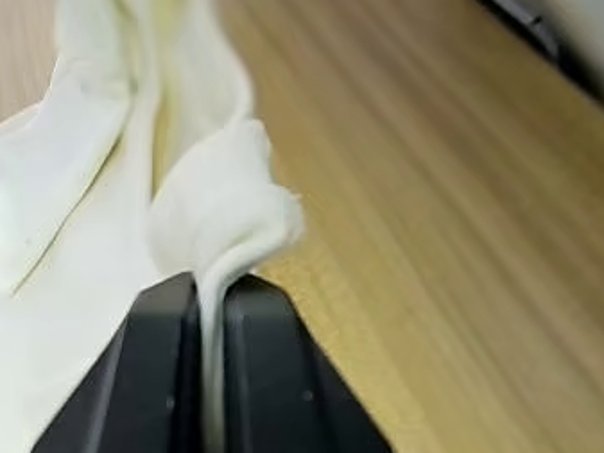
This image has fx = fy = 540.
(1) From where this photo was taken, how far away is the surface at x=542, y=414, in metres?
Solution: 0.136 m
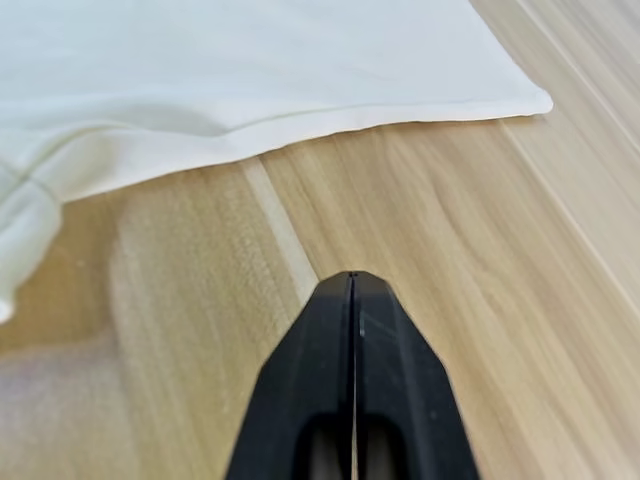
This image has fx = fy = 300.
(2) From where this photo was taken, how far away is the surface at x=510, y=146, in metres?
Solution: 0.180 m
